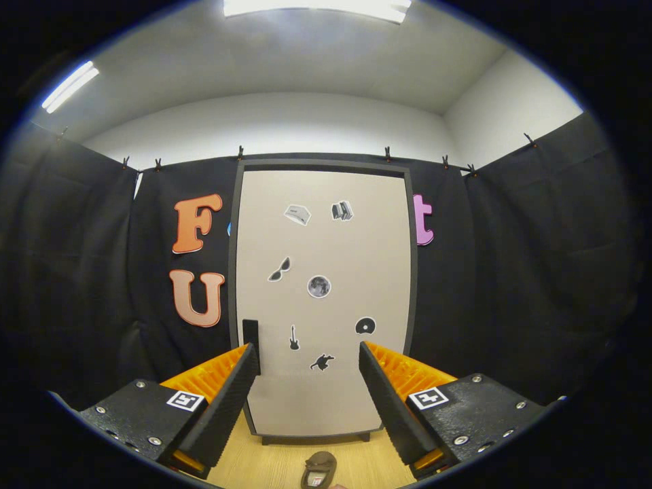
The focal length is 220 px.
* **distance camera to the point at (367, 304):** 0.390 m.
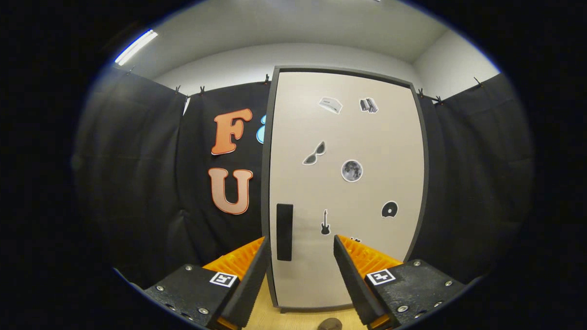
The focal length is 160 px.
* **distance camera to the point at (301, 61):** 1.191 m.
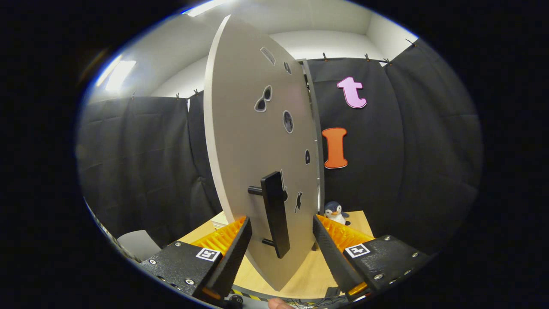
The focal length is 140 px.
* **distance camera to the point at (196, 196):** 1.018 m.
